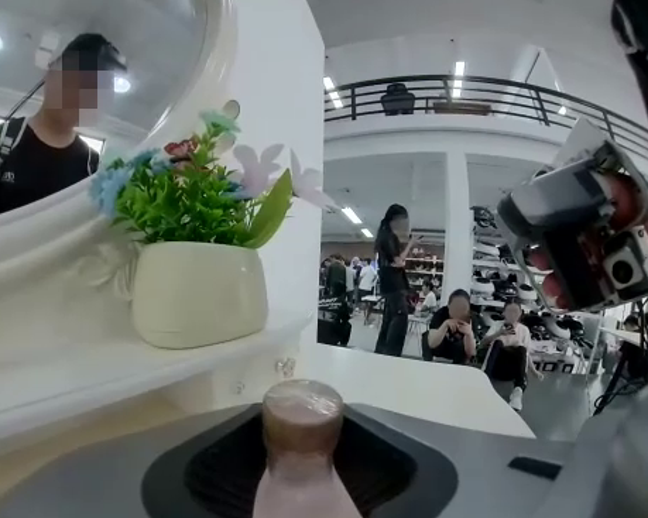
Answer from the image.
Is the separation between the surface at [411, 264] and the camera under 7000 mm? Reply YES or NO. YES.
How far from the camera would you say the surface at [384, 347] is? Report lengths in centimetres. About 198.8 cm.
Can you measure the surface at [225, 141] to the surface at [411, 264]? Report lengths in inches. About 206.7 in.
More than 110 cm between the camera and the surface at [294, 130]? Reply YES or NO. NO.
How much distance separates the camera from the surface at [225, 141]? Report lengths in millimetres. About 161 mm.
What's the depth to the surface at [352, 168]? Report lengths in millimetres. About 3083 mm.
